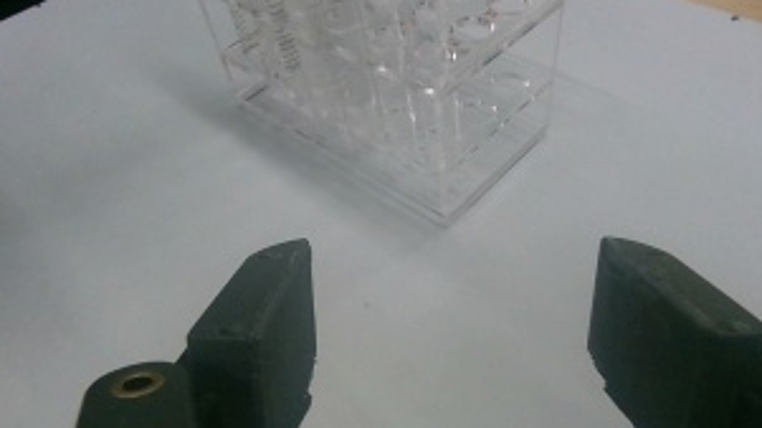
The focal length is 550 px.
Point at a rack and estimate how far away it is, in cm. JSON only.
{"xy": [398, 59], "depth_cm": 20.7}
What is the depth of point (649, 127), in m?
0.277
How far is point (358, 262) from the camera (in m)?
0.241
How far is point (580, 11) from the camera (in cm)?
34.2
